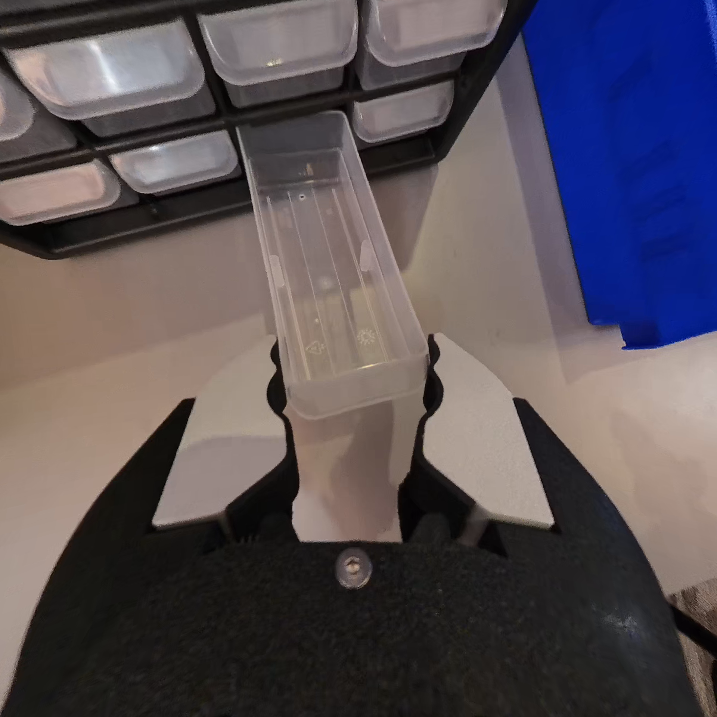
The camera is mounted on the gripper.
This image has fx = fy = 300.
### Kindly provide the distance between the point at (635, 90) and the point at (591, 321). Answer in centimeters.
About 13.6 centimeters apart.

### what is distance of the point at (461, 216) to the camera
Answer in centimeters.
Roughly 22.2 centimeters from the viewpoint.

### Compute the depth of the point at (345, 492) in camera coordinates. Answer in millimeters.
The camera is 208 millimeters from the point at (345, 492).

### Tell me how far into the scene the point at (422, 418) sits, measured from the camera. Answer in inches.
3.3 inches from the camera.

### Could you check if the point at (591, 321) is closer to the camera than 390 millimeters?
Yes.

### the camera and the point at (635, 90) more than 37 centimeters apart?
No.

